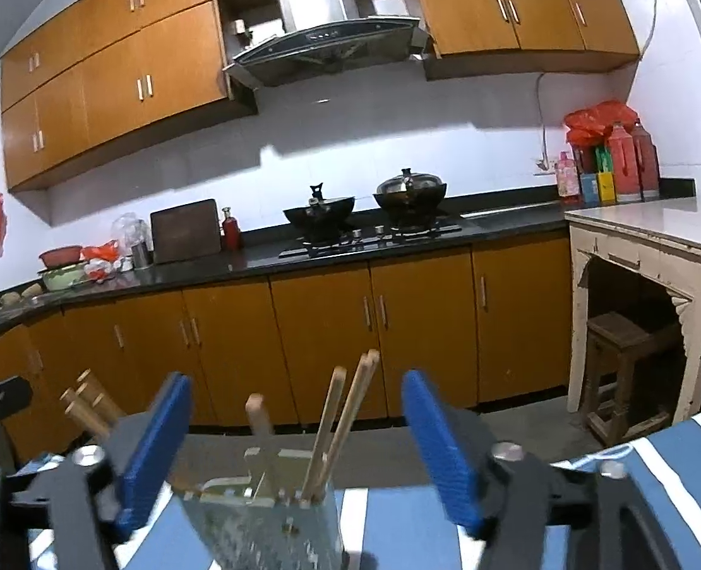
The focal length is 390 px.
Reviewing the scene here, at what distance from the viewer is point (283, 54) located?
137.3cm

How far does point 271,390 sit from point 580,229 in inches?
53.14

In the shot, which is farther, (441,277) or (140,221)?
(140,221)

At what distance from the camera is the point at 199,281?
1470mm

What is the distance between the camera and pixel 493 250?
53.41 inches

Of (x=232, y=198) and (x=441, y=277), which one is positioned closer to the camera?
(x=441, y=277)

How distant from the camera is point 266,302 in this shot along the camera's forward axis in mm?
1469

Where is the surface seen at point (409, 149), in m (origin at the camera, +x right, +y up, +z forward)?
(0.303, 0.661, 1.830)

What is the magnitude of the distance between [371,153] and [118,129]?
49.78 inches

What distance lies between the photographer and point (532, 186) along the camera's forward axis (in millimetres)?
1813

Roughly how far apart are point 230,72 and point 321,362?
50.79 inches

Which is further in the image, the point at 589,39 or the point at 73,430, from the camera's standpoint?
the point at 73,430

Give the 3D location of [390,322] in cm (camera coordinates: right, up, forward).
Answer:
(15.1, -14.0, 145.4)

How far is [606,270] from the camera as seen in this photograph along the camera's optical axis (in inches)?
50.22

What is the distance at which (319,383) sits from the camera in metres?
1.54

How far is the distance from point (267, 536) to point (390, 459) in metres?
1.20

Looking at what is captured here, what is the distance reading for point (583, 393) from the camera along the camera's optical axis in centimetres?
135.8

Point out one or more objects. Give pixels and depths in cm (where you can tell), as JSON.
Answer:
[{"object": "white side table", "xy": [679, 245]}, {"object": "striped cloth", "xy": [679, 498]}, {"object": "wooden stool", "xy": [623, 365], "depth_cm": 96.7}]
